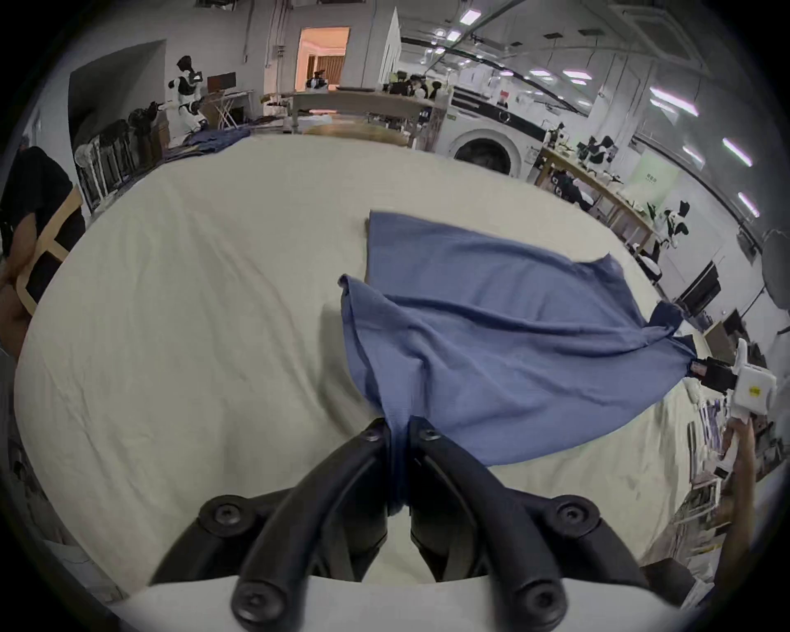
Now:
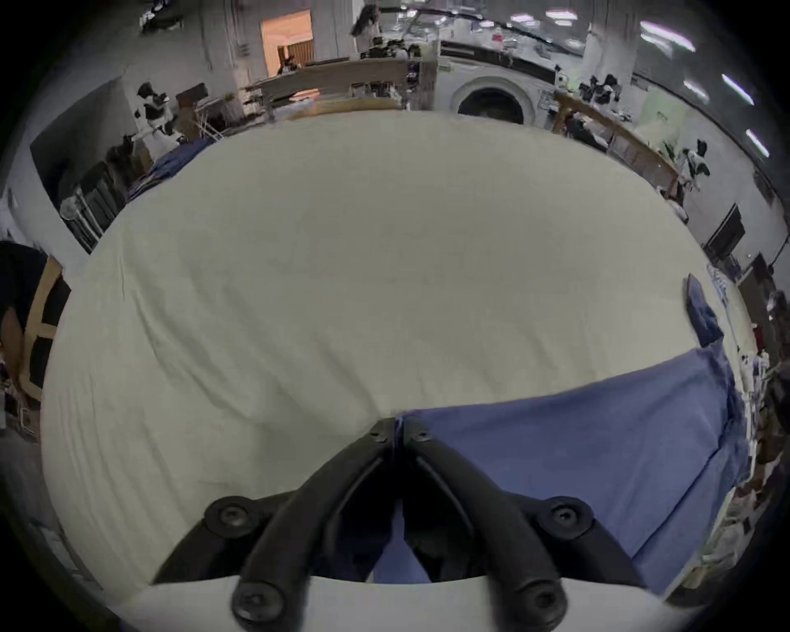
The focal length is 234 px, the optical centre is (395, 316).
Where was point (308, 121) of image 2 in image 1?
[329, 139]
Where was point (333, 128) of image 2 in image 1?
[353, 151]
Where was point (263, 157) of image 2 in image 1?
[298, 160]
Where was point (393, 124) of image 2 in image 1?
[398, 157]
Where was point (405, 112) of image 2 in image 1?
[409, 149]
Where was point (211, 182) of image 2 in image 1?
[256, 167]
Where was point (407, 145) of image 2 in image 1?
[405, 175]
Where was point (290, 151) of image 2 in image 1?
[320, 161]
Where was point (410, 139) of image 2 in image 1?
[408, 171]
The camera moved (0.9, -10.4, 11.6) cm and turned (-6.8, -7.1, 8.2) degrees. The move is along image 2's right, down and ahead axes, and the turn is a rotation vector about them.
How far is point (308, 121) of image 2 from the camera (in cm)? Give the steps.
Same point in image 1: (329, 139)
Lens distortion: too large to triangulate
Depth by eye ≈ 45.7 cm
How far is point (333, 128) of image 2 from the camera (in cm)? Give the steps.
Same point in image 1: (353, 151)
Lens distortion: too large to triangulate
Depth by eye ≈ 39.2 cm
